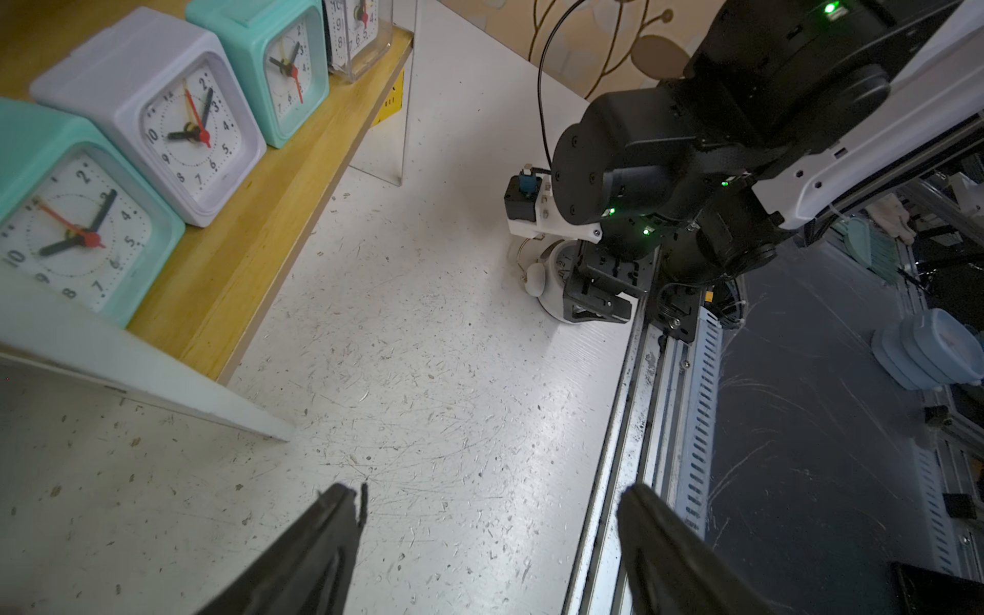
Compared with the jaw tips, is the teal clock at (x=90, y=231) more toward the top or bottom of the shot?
top
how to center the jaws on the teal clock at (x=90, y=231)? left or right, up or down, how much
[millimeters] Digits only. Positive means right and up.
-151, +53
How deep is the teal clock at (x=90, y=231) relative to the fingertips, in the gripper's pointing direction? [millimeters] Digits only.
65
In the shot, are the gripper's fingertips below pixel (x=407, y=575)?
no
